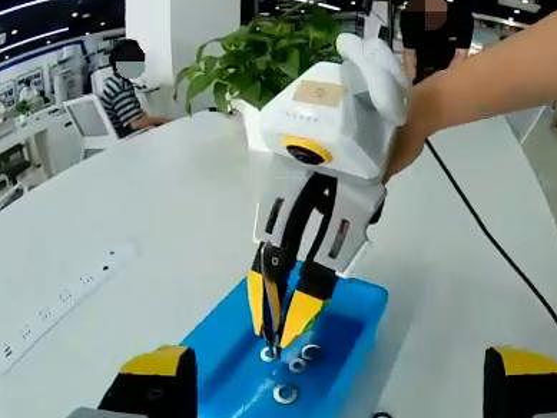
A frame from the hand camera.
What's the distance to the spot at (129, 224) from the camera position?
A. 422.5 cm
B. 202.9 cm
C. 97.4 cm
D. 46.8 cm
D.
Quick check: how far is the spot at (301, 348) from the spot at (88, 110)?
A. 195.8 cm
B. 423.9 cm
A.
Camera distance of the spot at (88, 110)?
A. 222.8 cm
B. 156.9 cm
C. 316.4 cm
B.
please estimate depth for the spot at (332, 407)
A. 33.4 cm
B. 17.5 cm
B.
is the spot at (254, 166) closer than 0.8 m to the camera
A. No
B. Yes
B.
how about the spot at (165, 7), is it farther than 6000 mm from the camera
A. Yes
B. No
B.
